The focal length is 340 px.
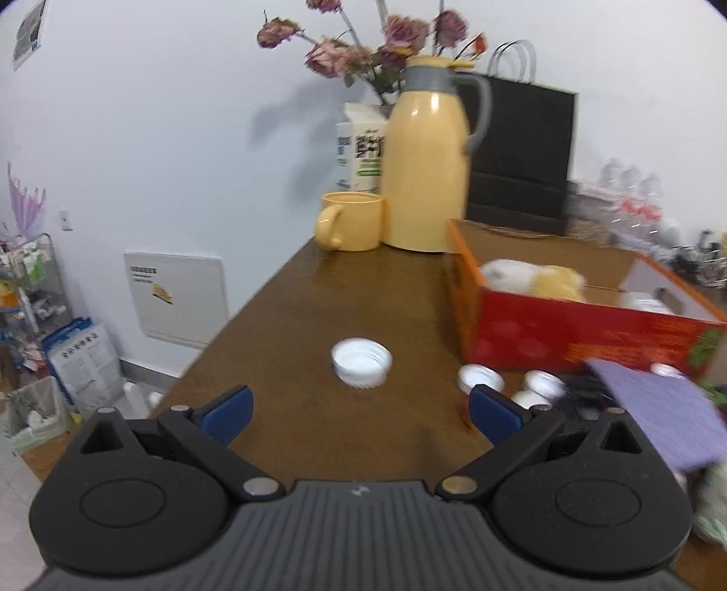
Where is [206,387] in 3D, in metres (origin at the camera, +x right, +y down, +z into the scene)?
(-0.116, 0.063, 0.230)

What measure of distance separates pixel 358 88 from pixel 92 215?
3.289ft

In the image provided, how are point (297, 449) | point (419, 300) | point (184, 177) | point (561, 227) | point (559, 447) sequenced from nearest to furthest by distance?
1. point (559, 447)
2. point (297, 449)
3. point (419, 300)
4. point (561, 227)
5. point (184, 177)

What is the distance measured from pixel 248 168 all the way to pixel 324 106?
241mm

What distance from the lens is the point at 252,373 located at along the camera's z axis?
0.817ft

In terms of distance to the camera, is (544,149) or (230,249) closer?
(544,149)

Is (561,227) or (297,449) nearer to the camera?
(297,449)

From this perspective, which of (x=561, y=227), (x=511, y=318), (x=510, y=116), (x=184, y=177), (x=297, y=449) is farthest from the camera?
(x=184, y=177)

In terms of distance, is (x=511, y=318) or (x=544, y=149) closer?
(x=511, y=318)

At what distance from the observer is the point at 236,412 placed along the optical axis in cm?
12.1

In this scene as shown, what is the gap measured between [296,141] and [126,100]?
608 mm

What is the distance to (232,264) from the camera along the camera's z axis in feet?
2.901

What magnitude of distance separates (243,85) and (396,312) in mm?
701

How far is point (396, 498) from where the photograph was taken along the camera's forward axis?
0.056 meters

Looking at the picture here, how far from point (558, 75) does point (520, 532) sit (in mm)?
828

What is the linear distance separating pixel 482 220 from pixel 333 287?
0.367 m

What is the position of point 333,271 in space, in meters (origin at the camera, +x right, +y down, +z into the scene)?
(-0.036, -0.041, 0.432)

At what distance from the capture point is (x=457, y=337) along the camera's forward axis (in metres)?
0.305

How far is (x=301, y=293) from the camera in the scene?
0.371 metres

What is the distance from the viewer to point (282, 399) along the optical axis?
226mm

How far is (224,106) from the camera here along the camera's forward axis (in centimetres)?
69.0

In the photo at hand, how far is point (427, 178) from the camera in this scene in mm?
461

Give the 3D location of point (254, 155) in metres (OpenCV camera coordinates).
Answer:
(-0.258, -0.359, 0.738)
